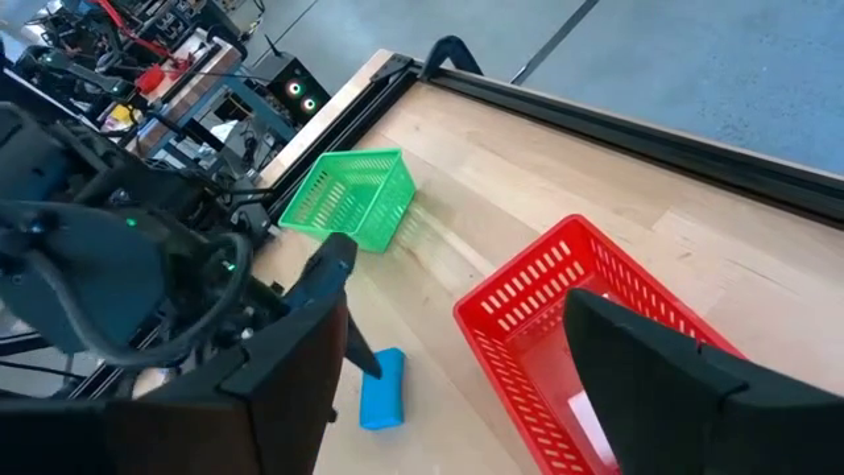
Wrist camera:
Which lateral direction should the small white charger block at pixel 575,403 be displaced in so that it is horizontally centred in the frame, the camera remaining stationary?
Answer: Left
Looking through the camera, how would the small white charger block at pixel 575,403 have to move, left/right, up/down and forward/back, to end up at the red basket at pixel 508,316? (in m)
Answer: 0.027 m to the left; 0.041 m up; 0.066 m forward
